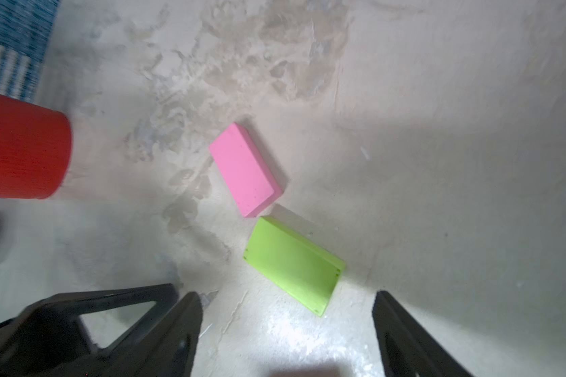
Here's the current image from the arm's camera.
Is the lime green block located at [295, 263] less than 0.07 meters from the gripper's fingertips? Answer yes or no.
yes
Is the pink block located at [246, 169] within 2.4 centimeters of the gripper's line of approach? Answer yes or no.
no
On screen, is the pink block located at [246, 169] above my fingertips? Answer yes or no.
Yes.
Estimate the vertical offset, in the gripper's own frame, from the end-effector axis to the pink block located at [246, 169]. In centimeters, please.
Move the gripper 2.2 centimeters up.
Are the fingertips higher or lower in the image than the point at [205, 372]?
The fingertips are higher in the image.
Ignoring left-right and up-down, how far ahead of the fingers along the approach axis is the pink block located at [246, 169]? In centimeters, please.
Around 8.3 centimeters to go.
